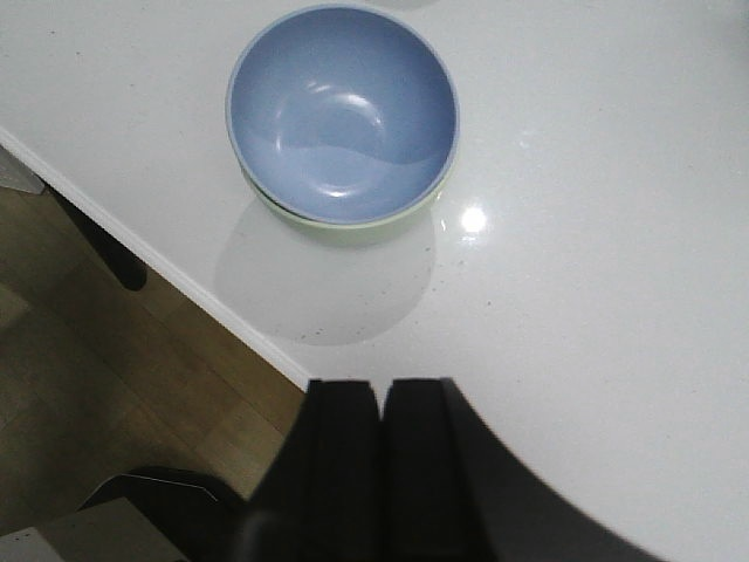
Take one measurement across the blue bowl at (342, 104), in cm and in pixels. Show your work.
True size ≈ 13.1 cm
Opposite edges: (227, 115), (457, 115)
Size in the image = 457 - 227 = 230 px
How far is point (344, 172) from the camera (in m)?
0.389
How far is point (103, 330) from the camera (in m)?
1.230
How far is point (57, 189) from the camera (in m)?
0.405
